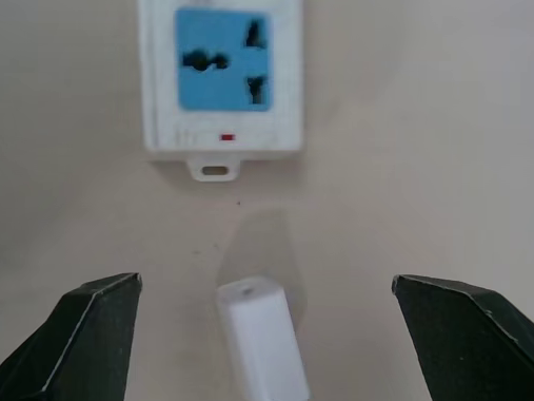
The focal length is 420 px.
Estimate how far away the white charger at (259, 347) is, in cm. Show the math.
Actual span ≈ 2.8 cm
Edge pixels: (231, 355), (296, 338)
Apparent span = √((296 - 231)² + (355 - 338)²) = 67 px
Distance from the camera = focal length · actual span / apparent span = 420 · 2.8 / 67 = 17.6 cm
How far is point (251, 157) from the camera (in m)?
0.172
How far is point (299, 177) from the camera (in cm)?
20.1
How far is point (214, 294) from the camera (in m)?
0.194
